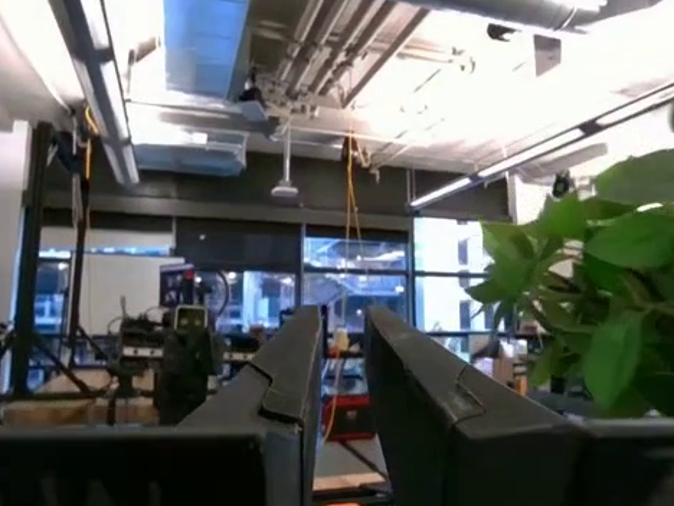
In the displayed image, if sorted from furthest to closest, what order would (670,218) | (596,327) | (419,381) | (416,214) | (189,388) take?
(416,214)
(189,388)
(596,327)
(670,218)
(419,381)

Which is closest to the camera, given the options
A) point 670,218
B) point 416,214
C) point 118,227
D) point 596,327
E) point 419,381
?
point 419,381

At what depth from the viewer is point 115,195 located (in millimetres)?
4316

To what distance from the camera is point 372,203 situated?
4901 millimetres

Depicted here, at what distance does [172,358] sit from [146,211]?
4155mm

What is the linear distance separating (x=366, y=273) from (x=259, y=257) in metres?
1.081

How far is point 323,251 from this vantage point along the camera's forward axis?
4.685m

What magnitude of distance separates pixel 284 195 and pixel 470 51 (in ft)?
7.168

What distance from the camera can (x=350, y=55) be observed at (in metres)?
3.281

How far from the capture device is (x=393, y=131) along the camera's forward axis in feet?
13.484

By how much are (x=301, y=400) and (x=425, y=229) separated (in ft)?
16.379

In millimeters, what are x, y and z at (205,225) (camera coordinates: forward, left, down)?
(4483, 1292, -268)

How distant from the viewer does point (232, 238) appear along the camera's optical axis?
14.819 ft

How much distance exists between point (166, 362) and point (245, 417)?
0.543m

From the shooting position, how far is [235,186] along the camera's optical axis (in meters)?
4.613

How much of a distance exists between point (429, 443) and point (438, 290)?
491.4 centimetres

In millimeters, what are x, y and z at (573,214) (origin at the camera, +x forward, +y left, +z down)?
(212, -104, -17)

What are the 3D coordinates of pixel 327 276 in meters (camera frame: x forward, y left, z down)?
(4.648, 0.102, 0.228)

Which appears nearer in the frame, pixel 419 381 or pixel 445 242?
pixel 419 381

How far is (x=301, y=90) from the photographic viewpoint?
12.112 ft

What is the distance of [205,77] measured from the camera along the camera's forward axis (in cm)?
342.1

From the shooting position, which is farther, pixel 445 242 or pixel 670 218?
pixel 445 242
